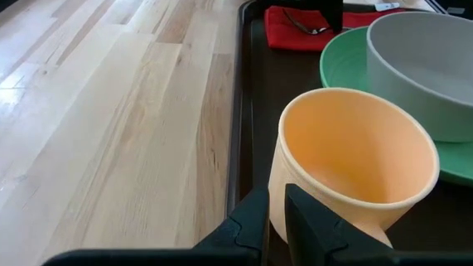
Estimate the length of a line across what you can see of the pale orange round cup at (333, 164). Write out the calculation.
Physical size: about 8.5 cm
Endpoints: (273, 162), (438, 170)
Size in pixels = sqrt((438 - 273)^2 + (170 - 162)^2) = 165 px
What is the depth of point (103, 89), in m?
0.30
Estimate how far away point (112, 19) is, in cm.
40.8
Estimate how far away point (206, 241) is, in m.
0.06
